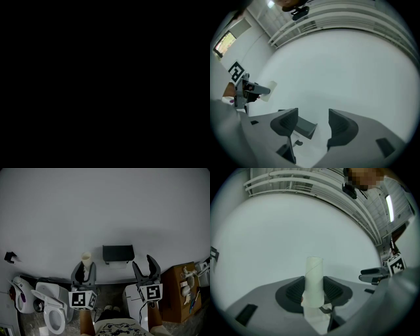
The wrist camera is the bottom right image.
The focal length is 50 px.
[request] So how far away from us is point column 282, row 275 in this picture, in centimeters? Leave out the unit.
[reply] 19.3
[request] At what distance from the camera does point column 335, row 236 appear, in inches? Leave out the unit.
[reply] 17.1
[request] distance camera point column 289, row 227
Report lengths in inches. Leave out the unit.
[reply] 11.8
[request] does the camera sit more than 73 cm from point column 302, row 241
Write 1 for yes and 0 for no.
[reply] 0
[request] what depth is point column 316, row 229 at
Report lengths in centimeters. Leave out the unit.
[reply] 37.8
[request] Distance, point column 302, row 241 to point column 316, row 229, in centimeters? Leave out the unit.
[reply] 17.0
